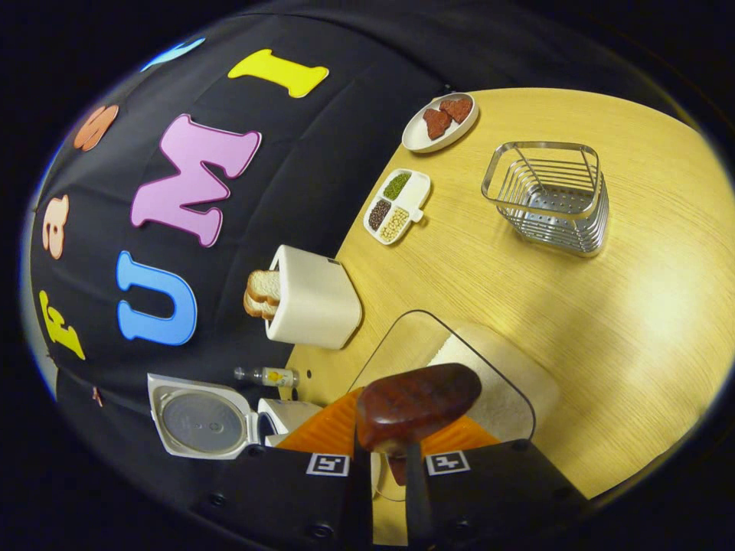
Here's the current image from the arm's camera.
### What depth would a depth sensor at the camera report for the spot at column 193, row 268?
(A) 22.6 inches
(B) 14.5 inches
A

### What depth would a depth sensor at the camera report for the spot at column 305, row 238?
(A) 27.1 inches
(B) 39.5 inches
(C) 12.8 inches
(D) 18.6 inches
A

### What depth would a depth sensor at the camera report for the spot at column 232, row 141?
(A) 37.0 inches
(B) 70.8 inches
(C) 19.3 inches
C

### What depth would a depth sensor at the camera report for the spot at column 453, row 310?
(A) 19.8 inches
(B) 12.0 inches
B

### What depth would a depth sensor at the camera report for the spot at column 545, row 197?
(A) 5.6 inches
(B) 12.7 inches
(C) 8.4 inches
C

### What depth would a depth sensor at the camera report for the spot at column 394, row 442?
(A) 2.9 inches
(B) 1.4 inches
A

